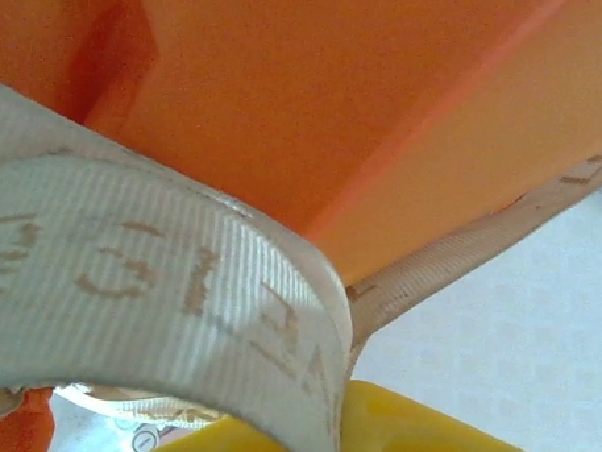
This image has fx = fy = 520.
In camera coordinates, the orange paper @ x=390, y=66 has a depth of 6.0 cm.
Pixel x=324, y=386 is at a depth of 6.2 cm.
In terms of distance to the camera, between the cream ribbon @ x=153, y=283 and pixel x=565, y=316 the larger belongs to pixel x=565, y=316.
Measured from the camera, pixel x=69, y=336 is 4.7 cm away.
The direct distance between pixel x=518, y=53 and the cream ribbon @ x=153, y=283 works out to 5.0 cm.
